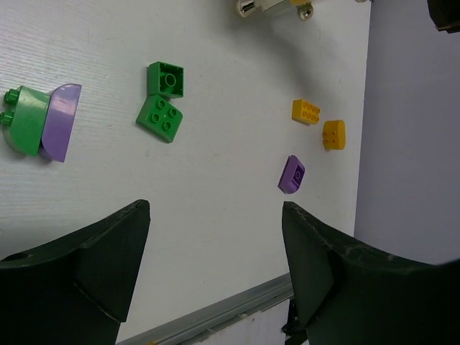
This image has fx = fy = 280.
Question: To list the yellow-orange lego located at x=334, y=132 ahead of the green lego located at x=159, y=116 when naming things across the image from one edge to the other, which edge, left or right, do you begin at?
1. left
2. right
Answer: 2. right

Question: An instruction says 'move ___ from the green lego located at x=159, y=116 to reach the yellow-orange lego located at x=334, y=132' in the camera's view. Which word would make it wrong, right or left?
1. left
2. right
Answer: 1. left

